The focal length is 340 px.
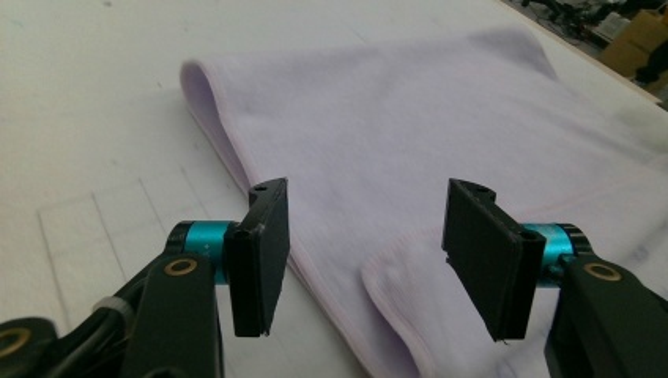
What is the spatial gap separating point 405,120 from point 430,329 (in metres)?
0.152

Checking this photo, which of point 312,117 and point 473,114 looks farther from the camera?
point 473,114

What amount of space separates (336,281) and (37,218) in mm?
128

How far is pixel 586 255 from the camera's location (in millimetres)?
71

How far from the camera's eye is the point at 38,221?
13.8 cm

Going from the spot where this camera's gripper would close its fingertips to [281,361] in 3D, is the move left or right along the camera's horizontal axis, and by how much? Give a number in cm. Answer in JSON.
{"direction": "left", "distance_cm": 3.0}

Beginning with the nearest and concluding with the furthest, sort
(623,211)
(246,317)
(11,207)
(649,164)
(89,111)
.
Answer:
(246,317)
(11,207)
(89,111)
(623,211)
(649,164)

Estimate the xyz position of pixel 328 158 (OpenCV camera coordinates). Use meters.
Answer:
(-0.003, -0.019, 0.206)

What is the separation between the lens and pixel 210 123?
19.8 cm

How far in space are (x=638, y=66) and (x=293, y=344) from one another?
328.2cm

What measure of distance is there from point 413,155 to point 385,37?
6.49 inches

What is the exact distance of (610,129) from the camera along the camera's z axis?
33.8 cm

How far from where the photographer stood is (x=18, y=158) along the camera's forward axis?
15.3 centimetres

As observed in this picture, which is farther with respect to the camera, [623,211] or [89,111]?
[623,211]

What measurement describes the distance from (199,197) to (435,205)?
132 mm

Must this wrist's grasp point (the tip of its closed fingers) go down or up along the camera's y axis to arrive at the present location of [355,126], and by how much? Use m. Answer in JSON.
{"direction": "up", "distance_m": 0.050}

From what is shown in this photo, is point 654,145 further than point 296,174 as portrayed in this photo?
Yes

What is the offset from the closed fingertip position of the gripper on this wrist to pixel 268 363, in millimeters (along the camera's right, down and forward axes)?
(-34, 58, 14)

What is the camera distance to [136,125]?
183 mm

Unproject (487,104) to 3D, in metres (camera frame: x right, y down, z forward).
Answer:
(0.136, -0.075, 0.303)

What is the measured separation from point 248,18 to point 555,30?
3.354m

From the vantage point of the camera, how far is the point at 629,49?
2.423 m

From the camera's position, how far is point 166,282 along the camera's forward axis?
6.3 centimetres

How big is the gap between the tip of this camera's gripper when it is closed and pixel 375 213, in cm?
7.6

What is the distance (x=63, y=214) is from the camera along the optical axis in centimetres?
14.3

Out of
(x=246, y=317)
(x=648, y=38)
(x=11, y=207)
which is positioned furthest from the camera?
(x=648, y=38)

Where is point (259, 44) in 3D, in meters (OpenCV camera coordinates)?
(-0.059, -0.113, 0.266)
